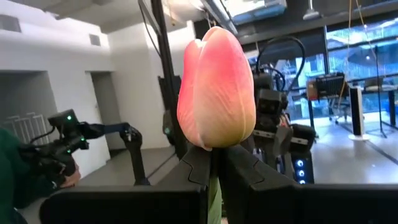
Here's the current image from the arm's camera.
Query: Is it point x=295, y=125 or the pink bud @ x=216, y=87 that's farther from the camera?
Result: point x=295, y=125
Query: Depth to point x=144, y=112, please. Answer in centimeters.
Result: roughly 437 centimeters
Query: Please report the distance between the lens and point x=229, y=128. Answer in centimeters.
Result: roughly 8 centimeters
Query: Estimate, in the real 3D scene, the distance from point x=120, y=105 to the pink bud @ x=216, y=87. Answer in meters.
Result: roughly 4.77 meters
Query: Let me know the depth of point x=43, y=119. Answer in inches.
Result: roughly 132 inches
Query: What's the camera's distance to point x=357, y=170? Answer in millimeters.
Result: roughly 2392 millimeters
